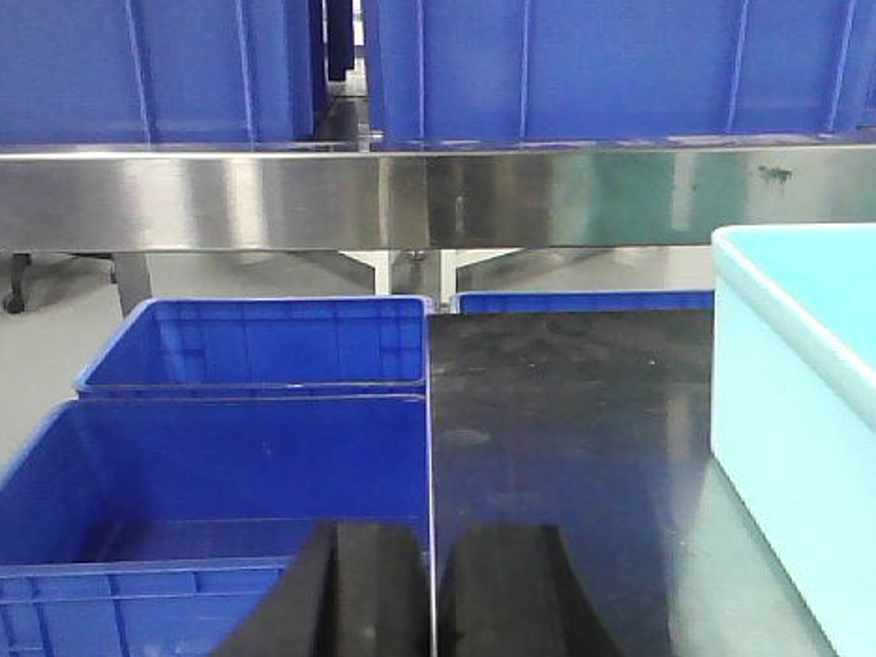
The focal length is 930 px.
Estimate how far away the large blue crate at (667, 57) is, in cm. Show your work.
Real span ≈ 32.7 cm
Edges: (366, 57), (875, 57)
Apparent span = 875 - 366 = 509 px
Depth = focal length * real span / apparent span = 930 * 32.7 / 509 = 59.7 cm
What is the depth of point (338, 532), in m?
0.112
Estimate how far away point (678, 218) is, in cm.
56.7
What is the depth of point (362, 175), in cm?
56.3
